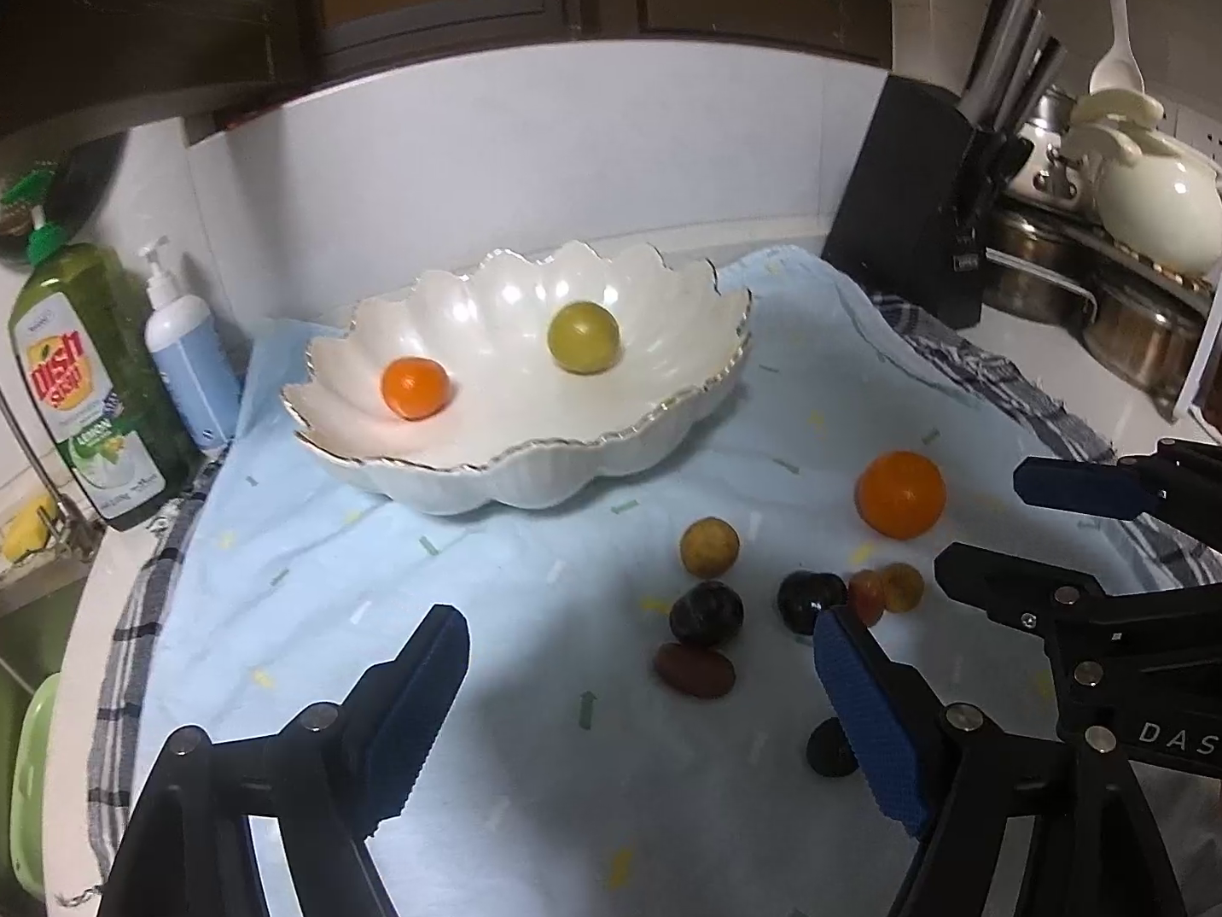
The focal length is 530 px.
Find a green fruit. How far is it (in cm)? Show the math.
Location: (583, 335)
Endpoints: (578, 302), (589, 373)
Apparent size = sqrt((589 - 578)**2 + (373 - 302)**2) = 72 px
Real size ~ 4.7 cm
Depth = focal length * real size / apparent size = 530 * 4.7 / 72 = 34.6 cm
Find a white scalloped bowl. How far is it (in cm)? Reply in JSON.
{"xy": [502, 412], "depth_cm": 32.4}
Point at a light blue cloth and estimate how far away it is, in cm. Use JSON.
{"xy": [668, 848], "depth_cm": 14.0}
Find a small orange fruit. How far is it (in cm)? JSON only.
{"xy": [900, 493], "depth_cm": 22.3}
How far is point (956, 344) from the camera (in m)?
0.38
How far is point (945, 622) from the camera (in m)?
0.20
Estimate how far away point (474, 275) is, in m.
0.39
